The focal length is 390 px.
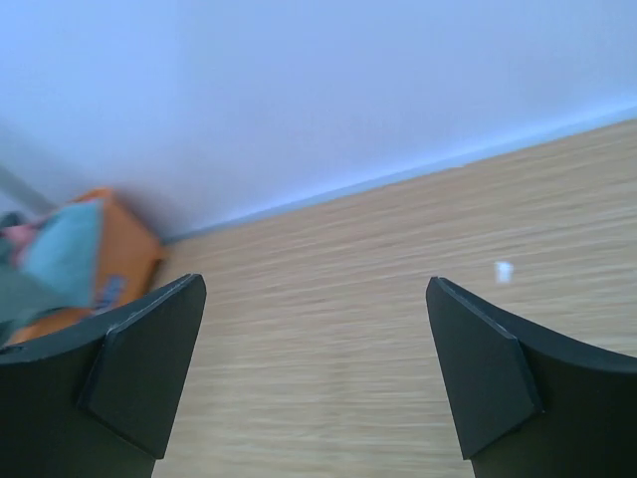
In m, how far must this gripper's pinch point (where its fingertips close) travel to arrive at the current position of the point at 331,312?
0.33

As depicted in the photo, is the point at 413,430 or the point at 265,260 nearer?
the point at 413,430

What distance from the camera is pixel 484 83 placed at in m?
0.49

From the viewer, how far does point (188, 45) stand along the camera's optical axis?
0.51m

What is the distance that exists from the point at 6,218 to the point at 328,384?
0.63 m

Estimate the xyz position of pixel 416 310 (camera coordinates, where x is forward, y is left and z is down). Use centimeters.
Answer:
(42.4, -10.5, 7.8)

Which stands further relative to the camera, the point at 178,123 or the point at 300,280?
the point at 178,123

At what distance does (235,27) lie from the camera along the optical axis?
482 millimetres

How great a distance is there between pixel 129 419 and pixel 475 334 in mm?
90

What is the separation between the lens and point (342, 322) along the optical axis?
458 mm

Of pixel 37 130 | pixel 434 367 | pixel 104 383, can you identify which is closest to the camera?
pixel 104 383

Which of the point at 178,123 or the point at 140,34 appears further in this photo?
the point at 178,123

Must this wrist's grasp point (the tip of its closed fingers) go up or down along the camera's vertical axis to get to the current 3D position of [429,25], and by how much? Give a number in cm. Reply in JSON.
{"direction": "up", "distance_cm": 26.7}

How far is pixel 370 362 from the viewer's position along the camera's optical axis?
0.41 m

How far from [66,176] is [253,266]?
1.413 feet

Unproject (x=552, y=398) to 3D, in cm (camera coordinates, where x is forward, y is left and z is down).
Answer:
(7.0, -4.2, 2.9)

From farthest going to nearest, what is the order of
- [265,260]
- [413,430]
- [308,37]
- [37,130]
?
[37,130] > [265,260] > [308,37] > [413,430]

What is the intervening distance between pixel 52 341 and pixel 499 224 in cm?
44.9

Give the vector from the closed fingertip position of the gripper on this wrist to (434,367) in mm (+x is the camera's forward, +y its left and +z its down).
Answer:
(227, -114, 107)

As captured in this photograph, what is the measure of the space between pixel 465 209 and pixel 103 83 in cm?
54.0

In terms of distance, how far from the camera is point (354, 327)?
44.7cm

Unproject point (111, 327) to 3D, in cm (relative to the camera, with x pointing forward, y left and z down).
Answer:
(9.0, 4.9, 2.1)

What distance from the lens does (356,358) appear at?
1.384 ft

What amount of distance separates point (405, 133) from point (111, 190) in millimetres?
554

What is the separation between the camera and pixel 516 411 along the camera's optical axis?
3.25 inches

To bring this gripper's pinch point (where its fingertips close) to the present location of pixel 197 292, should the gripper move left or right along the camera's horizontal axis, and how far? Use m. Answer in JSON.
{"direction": "left", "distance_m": 0.042}

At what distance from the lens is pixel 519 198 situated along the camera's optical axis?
0.45 meters
